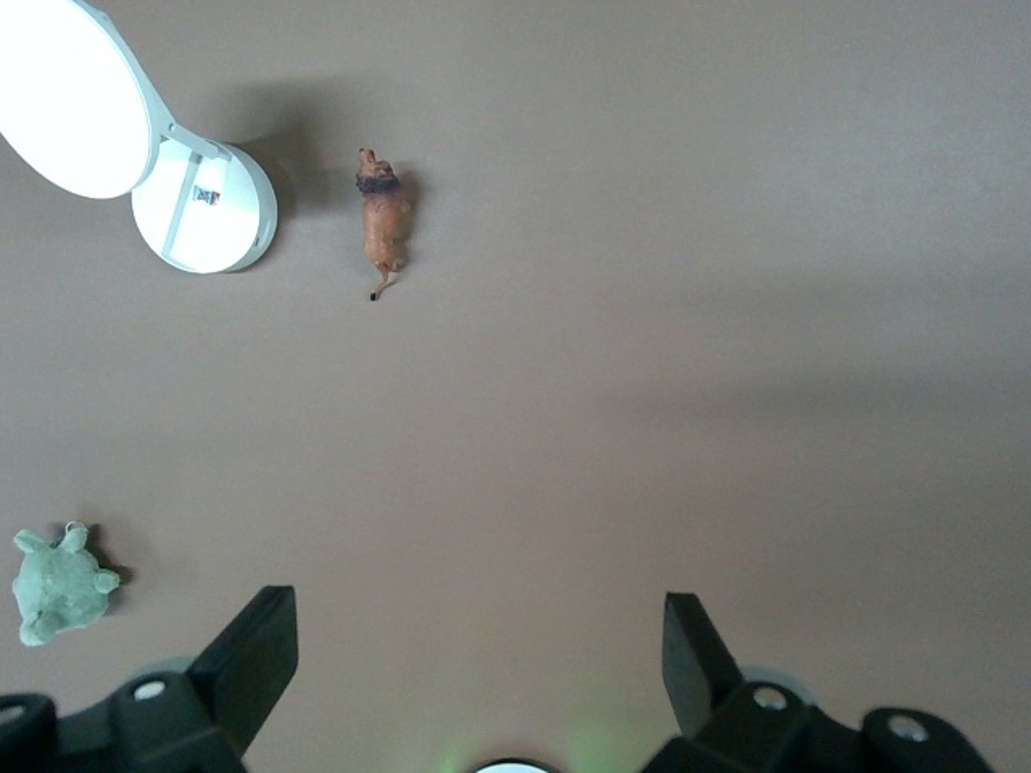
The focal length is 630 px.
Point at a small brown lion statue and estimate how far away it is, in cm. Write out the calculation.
Pixel: (384, 210)
Edges: (363, 225), (403, 220)
Span in pixels = √((403 - 363)² + (225 - 220)²) = 40 px
Real span ≈ 3.5 cm
Distance from the camera = focal length × real span / span in pixels = 630 × 3.5 / 40 = 55.1 cm
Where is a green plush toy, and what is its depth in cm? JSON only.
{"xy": [62, 586], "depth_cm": 64.3}
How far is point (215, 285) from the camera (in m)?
0.598
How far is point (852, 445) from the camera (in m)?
0.595
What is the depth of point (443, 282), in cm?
58.3
